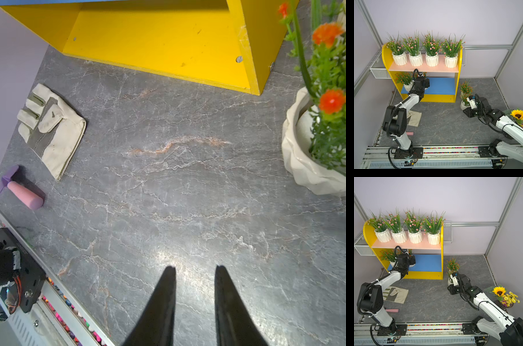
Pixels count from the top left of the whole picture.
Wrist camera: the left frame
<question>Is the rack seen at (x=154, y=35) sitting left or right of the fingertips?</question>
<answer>Left</answer>
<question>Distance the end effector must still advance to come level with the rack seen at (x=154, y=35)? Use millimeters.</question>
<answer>339 mm</answer>
